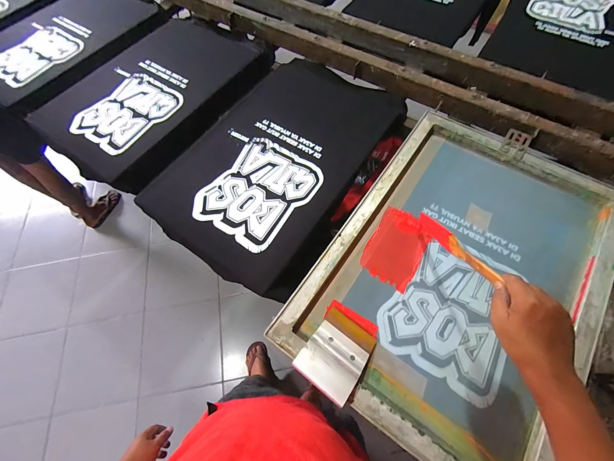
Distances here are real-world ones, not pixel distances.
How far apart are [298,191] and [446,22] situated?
785 mm

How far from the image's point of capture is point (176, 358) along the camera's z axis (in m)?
1.307

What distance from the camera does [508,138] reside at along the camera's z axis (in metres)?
0.638

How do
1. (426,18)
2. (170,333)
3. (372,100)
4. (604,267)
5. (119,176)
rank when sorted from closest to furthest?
(604,267) < (119,176) < (372,100) < (426,18) < (170,333)

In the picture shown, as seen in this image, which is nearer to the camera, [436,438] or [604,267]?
[436,438]

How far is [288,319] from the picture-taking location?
488mm

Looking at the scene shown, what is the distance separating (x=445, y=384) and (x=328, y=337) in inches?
8.36

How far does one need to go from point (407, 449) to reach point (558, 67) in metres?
1.129

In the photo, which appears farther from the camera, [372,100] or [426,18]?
[426,18]

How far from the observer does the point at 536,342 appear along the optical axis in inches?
12.24

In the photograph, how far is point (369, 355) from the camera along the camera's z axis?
1.511 feet

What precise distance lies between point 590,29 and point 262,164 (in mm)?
1088

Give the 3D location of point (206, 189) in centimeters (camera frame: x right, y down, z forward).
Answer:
(-24.1, -9.9, 64.6)

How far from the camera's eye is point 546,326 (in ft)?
1.015

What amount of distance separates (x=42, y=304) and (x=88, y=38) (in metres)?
1.364

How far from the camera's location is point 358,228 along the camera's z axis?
55.6 cm

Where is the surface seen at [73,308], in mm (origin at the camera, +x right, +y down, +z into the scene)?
(-1269, 425, 1461)

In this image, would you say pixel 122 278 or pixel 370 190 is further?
pixel 122 278

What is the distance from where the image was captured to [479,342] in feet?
1.574

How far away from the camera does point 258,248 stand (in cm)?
57.8

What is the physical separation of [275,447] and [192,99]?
2.770ft

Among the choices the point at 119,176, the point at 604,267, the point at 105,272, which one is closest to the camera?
the point at 604,267

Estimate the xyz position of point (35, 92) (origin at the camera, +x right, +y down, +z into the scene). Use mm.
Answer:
(-848, -431, 836)
